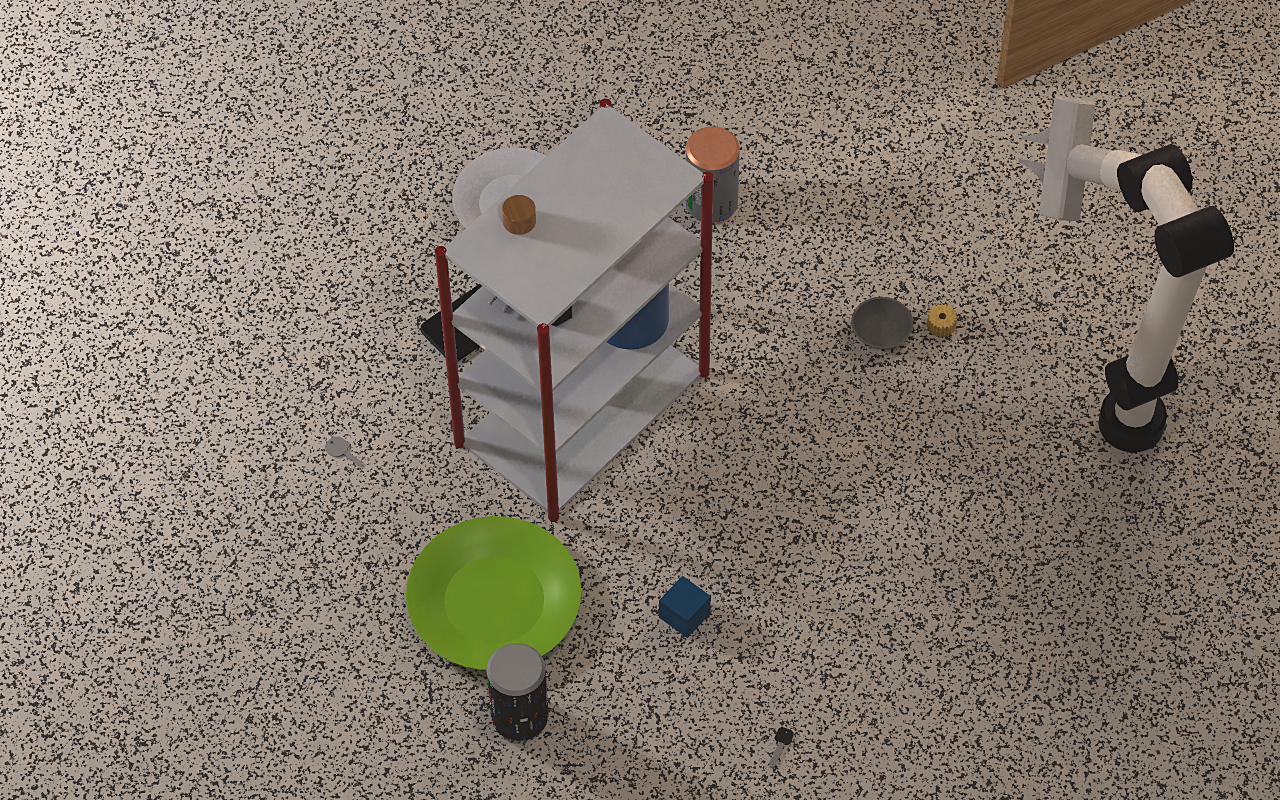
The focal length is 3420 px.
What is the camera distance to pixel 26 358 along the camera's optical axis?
165.14 inches

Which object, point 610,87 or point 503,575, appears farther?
point 610,87

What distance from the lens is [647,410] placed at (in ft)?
13.584

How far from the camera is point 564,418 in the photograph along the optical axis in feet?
13.049

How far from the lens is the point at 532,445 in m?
4.115

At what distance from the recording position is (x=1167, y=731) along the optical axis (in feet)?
12.847

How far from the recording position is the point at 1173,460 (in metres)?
4.107

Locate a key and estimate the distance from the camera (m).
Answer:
[781,741], 3.909 m

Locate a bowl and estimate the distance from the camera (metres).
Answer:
(882, 322), 4.209 metres

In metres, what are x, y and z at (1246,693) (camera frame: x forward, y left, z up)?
(3.941, -0.698, -0.338)

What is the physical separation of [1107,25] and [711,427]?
78.0cm

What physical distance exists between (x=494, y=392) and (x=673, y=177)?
35.9cm

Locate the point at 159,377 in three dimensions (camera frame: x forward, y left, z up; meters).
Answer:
(4.179, 0.587, 0.027)

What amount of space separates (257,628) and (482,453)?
13.67 inches

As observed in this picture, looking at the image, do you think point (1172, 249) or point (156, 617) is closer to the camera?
point (1172, 249)

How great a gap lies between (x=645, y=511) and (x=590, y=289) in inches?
12.31

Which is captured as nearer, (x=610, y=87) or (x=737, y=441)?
(x=737, y=441)

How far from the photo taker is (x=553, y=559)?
4.023 meters

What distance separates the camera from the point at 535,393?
3.996 metres
